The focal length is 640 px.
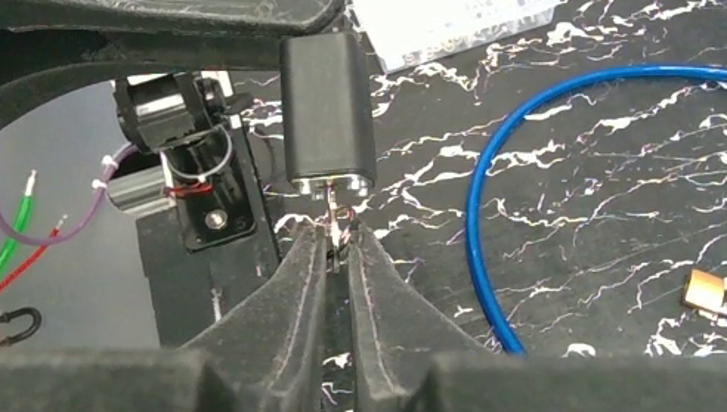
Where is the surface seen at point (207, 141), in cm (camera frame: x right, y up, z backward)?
(-14.4, 6.0, -58.5)

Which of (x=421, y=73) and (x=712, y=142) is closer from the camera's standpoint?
(x=712, y=142)

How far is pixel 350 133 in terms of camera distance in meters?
0.131

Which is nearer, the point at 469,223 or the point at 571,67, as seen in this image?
the point at 469,223

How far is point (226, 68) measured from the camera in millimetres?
165

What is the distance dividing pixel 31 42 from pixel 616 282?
49.6 cm

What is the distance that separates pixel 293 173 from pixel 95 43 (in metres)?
0.075

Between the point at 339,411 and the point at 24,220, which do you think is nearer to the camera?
the point at 339,411

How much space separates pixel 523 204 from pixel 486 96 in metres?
0.127

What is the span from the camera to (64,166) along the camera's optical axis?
66.1cm

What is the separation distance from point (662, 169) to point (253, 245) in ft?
1.254

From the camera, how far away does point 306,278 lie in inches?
4.38

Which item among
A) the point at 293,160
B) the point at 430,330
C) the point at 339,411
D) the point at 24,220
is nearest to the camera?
the point at 430,330

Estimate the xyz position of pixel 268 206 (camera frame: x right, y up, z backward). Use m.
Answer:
(-0.092, 0.001, -0.615)

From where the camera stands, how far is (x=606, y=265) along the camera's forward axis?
554 millimetres

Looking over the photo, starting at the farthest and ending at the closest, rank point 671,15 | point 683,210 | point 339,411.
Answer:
1. point 671,15
2. point 683,210
3. point 339,411

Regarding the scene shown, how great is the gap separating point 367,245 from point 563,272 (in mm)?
459

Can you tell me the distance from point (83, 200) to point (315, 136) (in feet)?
1.891

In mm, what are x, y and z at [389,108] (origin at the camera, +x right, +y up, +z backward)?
(26, 101, -655)

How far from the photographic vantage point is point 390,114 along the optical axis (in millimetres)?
651

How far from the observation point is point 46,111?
700 millimetres

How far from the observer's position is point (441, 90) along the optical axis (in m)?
0.659

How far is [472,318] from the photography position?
54.3 centimetres
